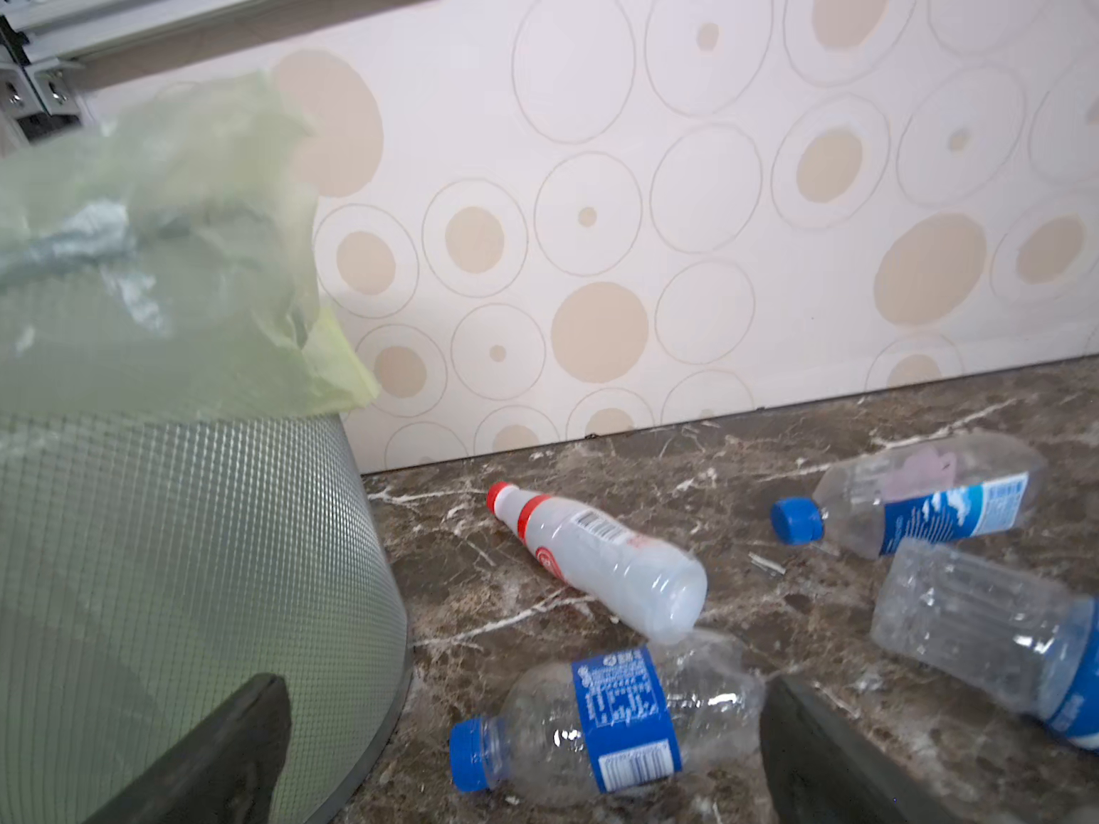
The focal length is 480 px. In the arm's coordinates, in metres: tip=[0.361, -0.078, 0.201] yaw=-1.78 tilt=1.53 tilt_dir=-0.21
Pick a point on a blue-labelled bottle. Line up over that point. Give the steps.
Blue-labelled bottle: at (616, 729)
Going straight down, the gripper lands: below the picture
Offset right in the picture: about 0.021 m
Offset up in the picture: about 0.075 m
Picture right, in the arm's axes = (cos(yaw), sin(yaw)) = (cos(-1.78), sin(-1.78)) = (-0.208, -0.978)
Picture up, in the arm's axes = (-sin(yaw), cos(yaw)) = (0.978, -0.208)
Move = offset right * picture right + offset up * picture up = 0.021 * (-0.208, -0.978) + 0.075 * (0.978, -0.208) = (0.069, -0.036) m
Goal = tip + move = (0.361, -0.078) + (0.069, -0.036) = (0.430, -0.114) m
Length of the move = sqrt(0.069^2 + (-0.036)^2) = 0.078 m
Already lined up (within 0.02 m)? 0.078 >= 0.02, so no
